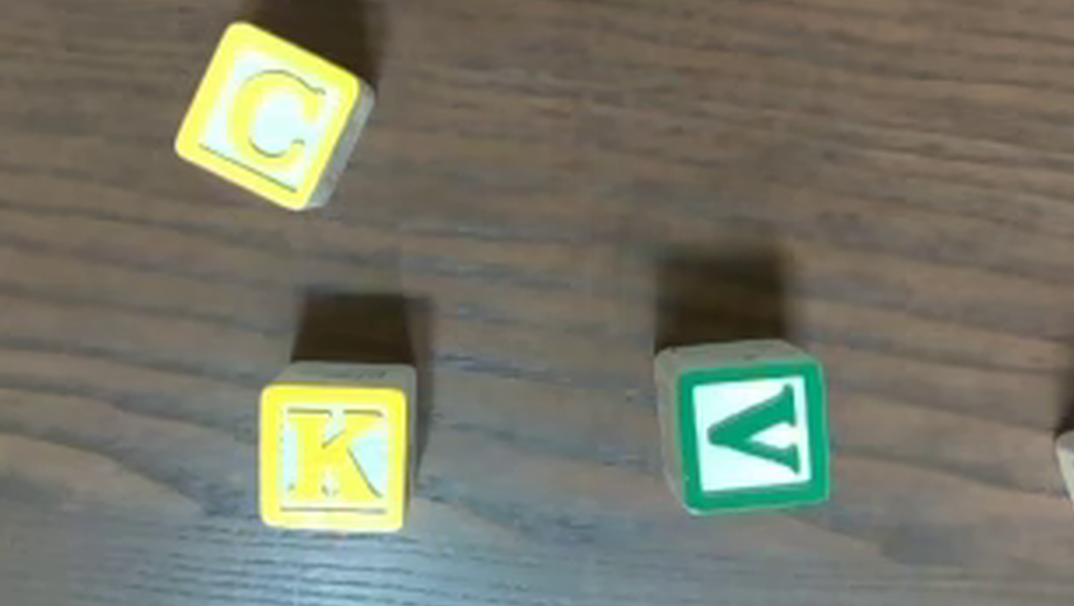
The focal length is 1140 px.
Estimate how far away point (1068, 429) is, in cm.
26.1
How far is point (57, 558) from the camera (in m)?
0.271
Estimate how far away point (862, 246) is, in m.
0.259
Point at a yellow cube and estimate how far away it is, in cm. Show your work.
Pixel: (274, 120)
Endpoints: (200, 84), (349, 155)
Size in the image = sqrt((349 - 200)^2 + (155 - 84)^2) = 165 px
Physical size ≈ 3.3 cm
Distance from the camera = focal length * physical size / size in the image = 1140 * 3.3 / 165 = 22.8 cm
